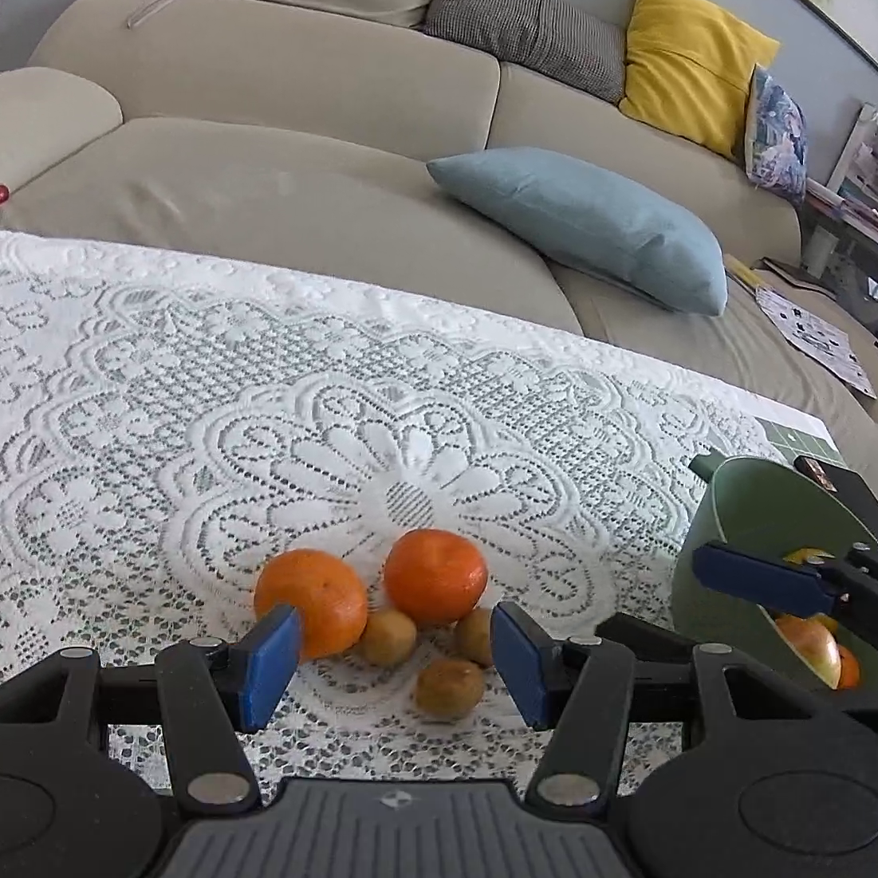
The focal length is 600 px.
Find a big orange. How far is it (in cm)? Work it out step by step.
Location: (310, 580)
Opposite edges: (268, 561), (357, 639)
Apparent size = sqrt((357 - 268)^2 + (639 - 561)^2) = 118 px
Physical size: about 4.8 cm
Depth = focal length * physical size / apparent size = 600 * 4.8 / 118 = 24.4 cm
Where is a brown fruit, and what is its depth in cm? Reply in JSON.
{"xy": [452, 685], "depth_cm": 23.0}
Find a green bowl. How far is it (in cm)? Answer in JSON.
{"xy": [761, 508], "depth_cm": 34.1}
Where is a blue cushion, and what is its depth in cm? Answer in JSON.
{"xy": [593, 220], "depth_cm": 71.3}
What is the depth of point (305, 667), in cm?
24.2
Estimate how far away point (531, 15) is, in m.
0.99
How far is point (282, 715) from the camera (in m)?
0.22
